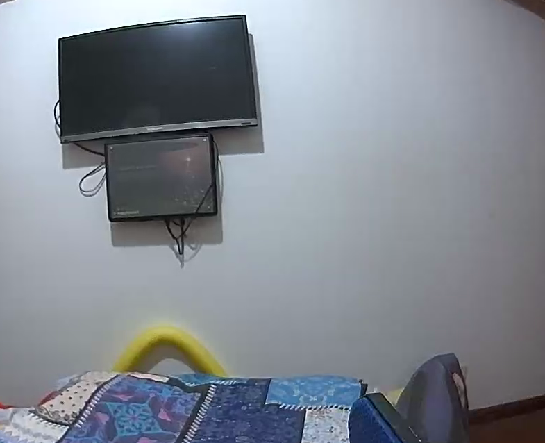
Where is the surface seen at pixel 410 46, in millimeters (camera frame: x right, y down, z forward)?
(606, -725, 1630)

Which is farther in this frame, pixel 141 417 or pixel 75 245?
pixel 75 245

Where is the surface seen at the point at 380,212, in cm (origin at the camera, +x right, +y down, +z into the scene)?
(41.6, -4.0, 161.9)

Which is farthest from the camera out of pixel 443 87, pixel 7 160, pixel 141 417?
pixel 443 87

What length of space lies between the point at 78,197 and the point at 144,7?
819mm

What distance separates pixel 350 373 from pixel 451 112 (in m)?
1.132

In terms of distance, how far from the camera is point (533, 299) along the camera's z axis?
1.713 m

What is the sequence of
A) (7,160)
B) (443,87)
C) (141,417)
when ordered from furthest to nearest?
(443,87) → (7,160) → (141,417)

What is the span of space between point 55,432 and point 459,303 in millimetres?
1574

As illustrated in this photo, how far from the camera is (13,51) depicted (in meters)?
1.471

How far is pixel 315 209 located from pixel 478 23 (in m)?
1.202

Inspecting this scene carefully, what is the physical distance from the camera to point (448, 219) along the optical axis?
1.651 metres

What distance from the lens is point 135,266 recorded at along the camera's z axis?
1.534 meters

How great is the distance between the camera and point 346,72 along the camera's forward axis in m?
1.604

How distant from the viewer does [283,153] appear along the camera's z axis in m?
1.582

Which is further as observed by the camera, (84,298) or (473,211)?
(473,211)

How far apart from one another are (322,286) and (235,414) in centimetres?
89.6

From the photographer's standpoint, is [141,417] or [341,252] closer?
[141,417]

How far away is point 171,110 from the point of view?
1.472 metres

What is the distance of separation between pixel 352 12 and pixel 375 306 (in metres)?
1.171

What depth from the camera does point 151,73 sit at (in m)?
1.463

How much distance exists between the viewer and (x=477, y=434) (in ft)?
5.303

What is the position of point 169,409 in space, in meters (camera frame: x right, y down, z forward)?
(-0.190, 0.362, 0.755)
